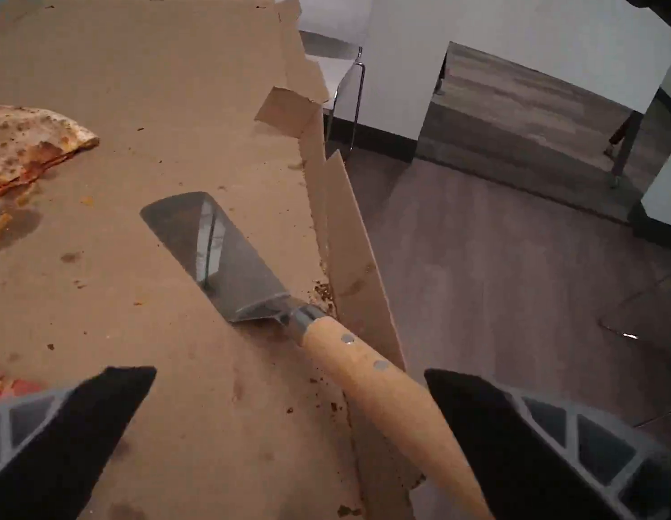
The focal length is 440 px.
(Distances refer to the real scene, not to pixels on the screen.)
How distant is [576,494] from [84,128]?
41.2 centimetres

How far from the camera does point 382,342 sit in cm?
22.3

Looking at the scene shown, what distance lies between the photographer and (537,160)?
7.377 ft

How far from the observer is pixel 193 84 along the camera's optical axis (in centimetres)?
48.2

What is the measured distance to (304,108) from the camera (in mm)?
406

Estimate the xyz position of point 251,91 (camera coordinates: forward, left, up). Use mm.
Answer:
(490, 93, 194)

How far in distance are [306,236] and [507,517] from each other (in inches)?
10.07

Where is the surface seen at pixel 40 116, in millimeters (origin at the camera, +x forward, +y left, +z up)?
(342, 256, 127)

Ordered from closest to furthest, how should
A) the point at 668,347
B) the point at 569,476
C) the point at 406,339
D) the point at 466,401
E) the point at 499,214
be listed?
the point at 569,476
the point at 466,401
the point at 406,339
the point at 668,347
the point at 499,214

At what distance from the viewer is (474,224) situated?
174.7cm

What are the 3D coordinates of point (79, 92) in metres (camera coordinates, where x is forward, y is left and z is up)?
(0.428, 0.272, 0.182)

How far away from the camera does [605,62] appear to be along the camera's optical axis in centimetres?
205.3

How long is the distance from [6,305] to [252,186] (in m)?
0.200

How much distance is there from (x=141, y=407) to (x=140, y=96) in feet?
1.190

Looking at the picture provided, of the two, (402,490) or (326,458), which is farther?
(326,458)

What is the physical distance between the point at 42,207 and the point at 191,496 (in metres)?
0.237

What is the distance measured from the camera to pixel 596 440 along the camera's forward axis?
0.075 metres

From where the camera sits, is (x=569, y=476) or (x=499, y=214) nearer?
(x=569, y=476)

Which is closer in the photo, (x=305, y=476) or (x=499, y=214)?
(x=305, y=476)

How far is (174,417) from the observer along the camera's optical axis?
0.664 feet

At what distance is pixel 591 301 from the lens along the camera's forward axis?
5.056ft

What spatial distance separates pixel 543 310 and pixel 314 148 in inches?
51.71

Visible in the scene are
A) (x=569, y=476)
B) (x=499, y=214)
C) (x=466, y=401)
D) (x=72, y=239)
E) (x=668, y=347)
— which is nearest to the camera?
(x=569, y=476)
